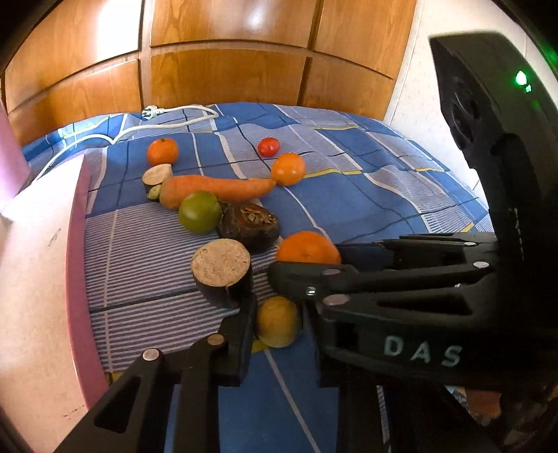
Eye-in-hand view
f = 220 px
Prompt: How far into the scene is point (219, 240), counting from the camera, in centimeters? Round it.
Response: It's 12 centimeters away.

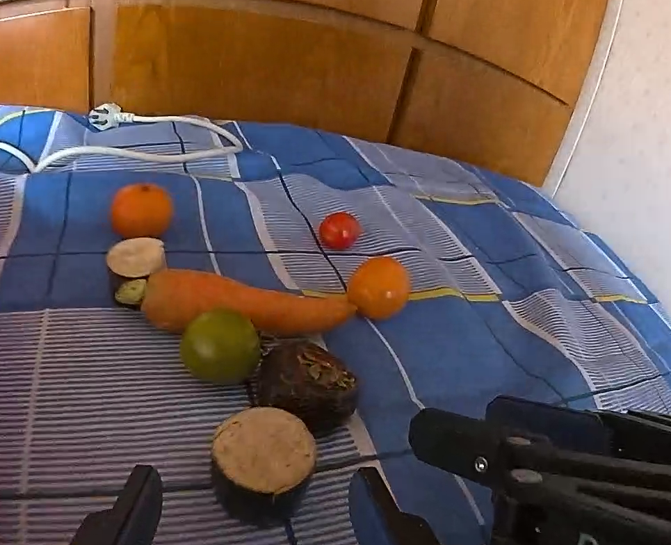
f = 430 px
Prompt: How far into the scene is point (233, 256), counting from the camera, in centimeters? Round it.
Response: It's 26 centimeters away.

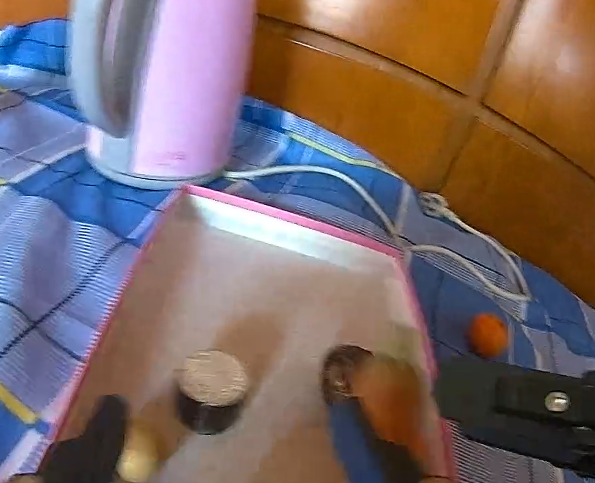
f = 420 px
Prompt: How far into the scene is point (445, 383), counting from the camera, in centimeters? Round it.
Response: It's 11 centimeters away.

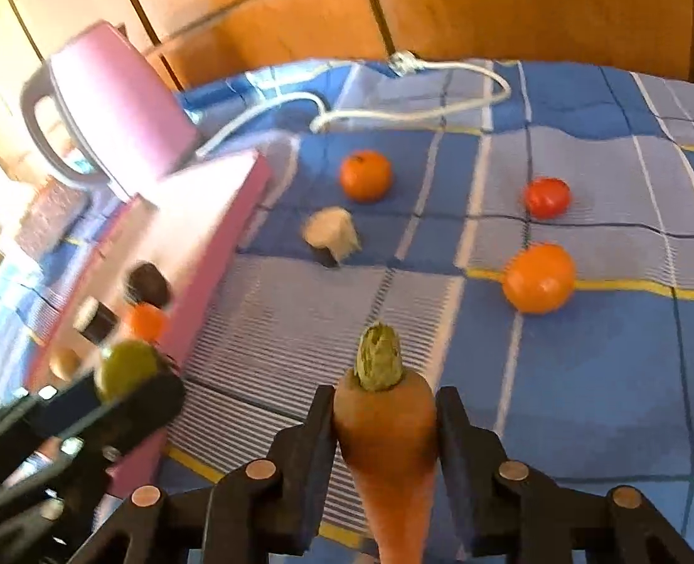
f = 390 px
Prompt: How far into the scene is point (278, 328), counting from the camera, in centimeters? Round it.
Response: It's 23 centimeters away.

